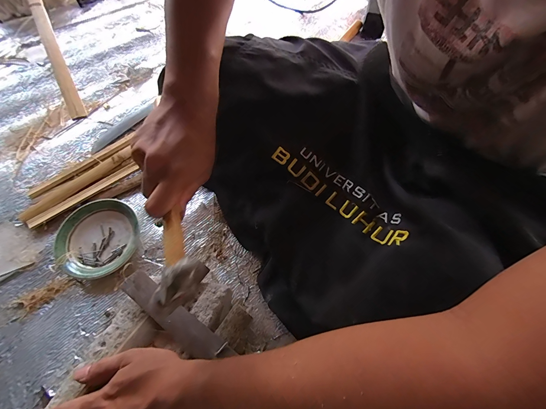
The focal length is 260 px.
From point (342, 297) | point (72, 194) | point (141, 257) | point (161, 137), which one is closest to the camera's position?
point (161, 137)

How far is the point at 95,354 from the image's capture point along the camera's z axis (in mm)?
292

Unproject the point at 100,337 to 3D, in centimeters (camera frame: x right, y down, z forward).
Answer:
(-19.7, 15.2, 29.9)

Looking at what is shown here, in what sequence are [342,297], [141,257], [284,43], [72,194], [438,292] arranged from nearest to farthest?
[438,292] < [342,297] < [284,43] < [141,257] < [72,194]

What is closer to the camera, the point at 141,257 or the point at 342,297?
the point at 342,297

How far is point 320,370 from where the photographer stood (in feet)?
0.53

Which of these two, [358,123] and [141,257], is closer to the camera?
[358,123]

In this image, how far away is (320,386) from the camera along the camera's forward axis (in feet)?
0.50

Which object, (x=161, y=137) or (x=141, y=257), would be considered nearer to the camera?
(x=161, y=137)

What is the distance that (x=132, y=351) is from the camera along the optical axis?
272 millimetres

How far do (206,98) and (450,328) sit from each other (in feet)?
0.96

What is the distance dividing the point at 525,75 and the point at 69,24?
0.99 m

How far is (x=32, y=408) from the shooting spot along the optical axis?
1.099 ft

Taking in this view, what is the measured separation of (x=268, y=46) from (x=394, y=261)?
32.9 cm

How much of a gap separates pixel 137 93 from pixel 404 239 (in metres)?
0.65

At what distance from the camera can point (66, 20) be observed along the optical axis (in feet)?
2.38

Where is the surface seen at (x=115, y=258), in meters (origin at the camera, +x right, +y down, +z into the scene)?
(-0.257, 0.089, 0.427)

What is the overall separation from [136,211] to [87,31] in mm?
576

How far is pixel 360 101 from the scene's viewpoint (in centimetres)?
37.0

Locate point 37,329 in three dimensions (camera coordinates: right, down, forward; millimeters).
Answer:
(-345, 182, 382)

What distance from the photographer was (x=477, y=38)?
0.581 feet

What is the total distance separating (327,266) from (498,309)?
0.20 metres

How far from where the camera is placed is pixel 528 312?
111 millimetres
